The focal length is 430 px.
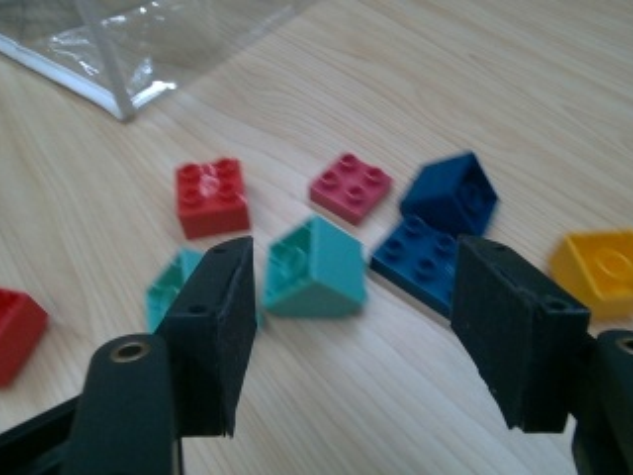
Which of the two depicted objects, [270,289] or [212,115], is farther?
[212,115]

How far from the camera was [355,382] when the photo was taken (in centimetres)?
16.5

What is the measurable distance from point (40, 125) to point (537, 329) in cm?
28.5

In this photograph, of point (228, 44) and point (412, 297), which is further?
point (228, 44)

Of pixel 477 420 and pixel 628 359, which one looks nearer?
pixel 628 359

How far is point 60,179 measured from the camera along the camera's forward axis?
0.229m

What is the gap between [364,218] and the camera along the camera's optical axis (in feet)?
0.699

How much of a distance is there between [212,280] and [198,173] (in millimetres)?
136

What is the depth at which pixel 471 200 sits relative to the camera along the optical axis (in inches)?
7.94

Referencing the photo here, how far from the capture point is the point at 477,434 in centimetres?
15.4

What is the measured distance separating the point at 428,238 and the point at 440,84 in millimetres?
140

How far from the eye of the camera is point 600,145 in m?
0.248

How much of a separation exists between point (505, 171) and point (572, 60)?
13.7 cm

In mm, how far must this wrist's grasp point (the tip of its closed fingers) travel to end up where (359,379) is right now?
72

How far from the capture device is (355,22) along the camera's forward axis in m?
0.333

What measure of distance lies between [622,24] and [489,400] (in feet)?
1.103

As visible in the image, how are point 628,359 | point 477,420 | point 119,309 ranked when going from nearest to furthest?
point 628,359 → point 477,420 → point 119,309

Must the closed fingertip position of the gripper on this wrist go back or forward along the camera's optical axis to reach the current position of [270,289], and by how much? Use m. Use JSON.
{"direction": "forward", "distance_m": 0.063}

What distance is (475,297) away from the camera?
0.091 meters

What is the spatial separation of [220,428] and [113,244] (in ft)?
0.506

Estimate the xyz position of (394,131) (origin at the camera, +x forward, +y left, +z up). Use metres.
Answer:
(0.254, -0.046, 0.063)

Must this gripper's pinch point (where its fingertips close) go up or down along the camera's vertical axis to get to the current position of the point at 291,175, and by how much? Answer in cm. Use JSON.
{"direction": "up", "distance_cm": 4.0}

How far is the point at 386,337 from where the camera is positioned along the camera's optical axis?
17.6 cm

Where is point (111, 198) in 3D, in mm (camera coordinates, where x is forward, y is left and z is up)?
(220, 105, 20)

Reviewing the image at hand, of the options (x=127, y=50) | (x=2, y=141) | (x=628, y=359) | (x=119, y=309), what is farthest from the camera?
(x=127, y=50)

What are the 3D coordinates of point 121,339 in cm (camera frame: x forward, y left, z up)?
(6.9, 3.1, -1.6)

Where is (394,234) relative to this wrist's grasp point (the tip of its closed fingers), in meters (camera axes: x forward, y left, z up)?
(0.082, -0.026, 0.008)
